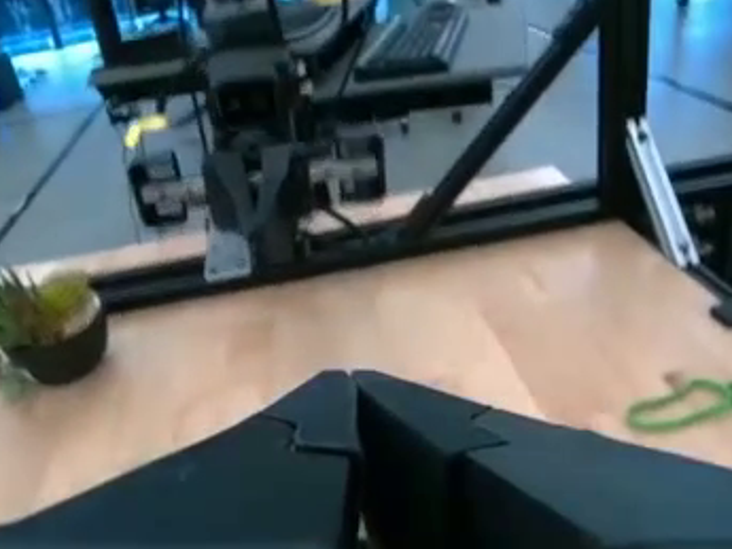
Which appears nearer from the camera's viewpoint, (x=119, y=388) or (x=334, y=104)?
(x=119, y=388)

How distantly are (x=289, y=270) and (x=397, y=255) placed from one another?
0.379 ft

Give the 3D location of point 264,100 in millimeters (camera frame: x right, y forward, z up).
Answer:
(-72, 476, 122)

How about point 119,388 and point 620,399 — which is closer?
point 620,399

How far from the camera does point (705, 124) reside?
3033 mm

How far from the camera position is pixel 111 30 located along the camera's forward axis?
1197 millimetres

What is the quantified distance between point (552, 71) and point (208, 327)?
16.27 inches

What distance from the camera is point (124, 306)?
0.715 m

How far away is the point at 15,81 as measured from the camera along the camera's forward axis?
4.548 metres

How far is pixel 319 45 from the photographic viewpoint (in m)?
1.202

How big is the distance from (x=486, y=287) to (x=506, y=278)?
2.4 centimetres

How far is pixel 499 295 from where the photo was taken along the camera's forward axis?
0.656 metres

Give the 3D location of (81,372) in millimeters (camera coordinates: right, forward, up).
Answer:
(-264, 609, -91)

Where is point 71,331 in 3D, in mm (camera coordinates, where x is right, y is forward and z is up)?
(-264, 587, -51)

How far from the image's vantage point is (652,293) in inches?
24.79

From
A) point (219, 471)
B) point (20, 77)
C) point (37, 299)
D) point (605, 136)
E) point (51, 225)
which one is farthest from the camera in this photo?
point (20, 77)

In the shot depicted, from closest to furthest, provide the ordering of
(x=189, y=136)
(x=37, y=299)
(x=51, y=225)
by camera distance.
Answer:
1. (x=189, y=136)
2. (x=37, y=299)
3. (x=51, y=225)

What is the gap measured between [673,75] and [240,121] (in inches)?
140.70

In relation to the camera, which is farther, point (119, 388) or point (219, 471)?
point (119, 388)

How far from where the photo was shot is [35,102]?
4.906m

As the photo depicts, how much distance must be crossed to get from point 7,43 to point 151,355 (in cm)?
483.3

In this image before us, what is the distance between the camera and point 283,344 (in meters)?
0.628

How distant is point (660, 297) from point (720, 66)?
137.11 inches
